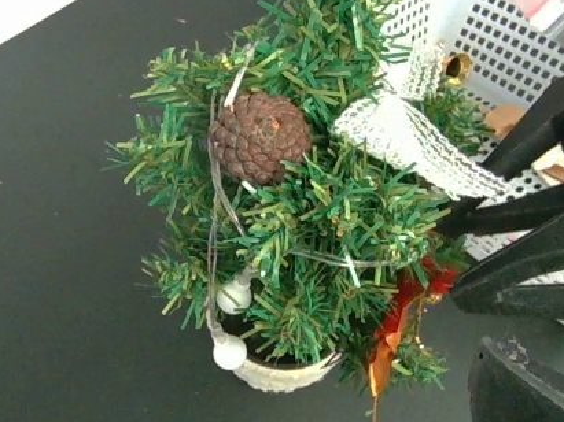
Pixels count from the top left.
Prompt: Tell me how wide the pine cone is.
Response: That'd be about 3.7 centimetres.

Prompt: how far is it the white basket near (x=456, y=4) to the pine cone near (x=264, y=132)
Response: Roughly 46.9 centimetres.

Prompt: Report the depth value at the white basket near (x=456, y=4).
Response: Around 56.9 centimetres.

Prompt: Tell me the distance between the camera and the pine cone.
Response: It's about 20.4 centimetres away.

